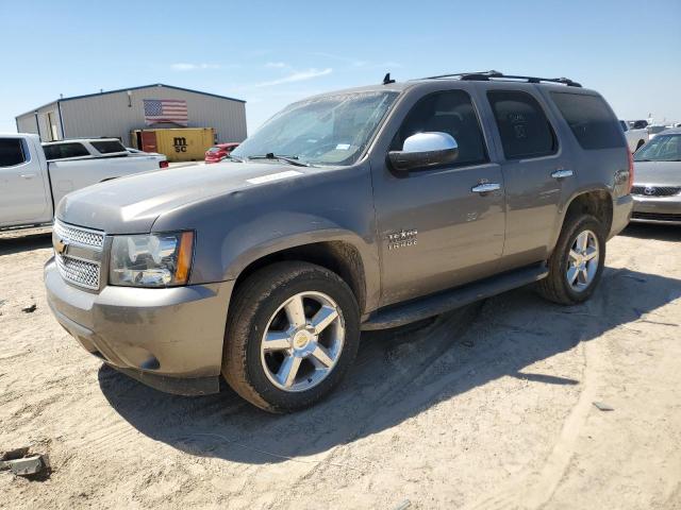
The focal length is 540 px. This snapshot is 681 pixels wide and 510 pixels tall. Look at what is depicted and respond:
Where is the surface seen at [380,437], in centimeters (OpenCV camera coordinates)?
(21, 97, 286)

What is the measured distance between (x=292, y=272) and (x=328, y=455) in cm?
97

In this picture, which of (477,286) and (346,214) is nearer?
(346,214)

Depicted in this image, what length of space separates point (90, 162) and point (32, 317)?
557cm

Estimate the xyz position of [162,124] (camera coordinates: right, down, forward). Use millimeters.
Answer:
(-13132, -9604, 39500)

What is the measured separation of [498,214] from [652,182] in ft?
18.9

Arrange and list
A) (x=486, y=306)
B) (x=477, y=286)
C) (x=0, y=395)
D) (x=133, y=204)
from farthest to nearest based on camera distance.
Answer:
(x=486, y=306), (x=477, y=286), (x=0, y=395), (x=133, y=204)

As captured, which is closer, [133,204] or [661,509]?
[661,509]

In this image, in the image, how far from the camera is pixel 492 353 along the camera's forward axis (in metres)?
3.90

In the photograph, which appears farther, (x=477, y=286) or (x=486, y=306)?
(x=486, y=306)

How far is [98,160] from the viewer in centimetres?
984

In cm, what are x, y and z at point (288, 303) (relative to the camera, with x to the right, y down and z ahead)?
(-29, 27, 297)

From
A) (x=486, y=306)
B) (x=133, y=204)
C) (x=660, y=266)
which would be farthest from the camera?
(x=660, y=266)

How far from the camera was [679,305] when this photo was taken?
493 cm

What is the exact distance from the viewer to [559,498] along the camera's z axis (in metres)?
2.36

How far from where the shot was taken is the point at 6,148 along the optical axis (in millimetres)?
8672

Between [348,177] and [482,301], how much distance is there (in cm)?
239

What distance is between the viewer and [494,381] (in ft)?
11.3

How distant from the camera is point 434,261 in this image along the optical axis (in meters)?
3.59

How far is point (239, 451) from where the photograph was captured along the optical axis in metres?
2.79

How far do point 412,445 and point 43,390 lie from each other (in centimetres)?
237

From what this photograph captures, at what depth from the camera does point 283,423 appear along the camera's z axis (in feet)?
9.92

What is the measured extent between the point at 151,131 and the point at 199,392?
119ft
